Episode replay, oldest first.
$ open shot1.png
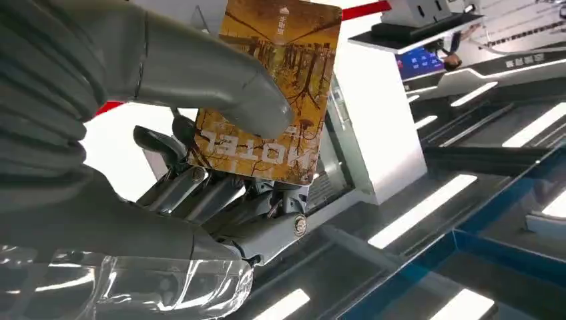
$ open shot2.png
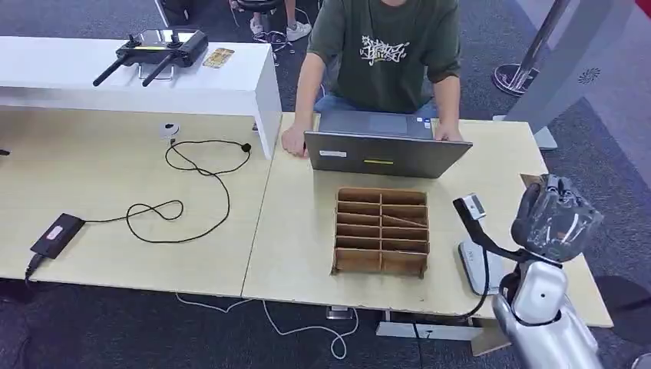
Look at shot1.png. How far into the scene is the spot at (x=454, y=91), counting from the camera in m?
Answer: The estimated depth of the spot at (x=454, y=91) from the camera is 6.49 meters.
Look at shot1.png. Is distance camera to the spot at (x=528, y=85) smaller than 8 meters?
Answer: yep
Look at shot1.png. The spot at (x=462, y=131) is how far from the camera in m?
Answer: From the lens, the spot at (x=462, y=131) is about 4.90 meters away.
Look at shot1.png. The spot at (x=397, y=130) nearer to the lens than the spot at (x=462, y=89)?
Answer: yep
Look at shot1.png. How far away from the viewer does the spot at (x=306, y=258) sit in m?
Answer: The distance from the camera to the spot at (x=306, y=258) is 3.33 meters.
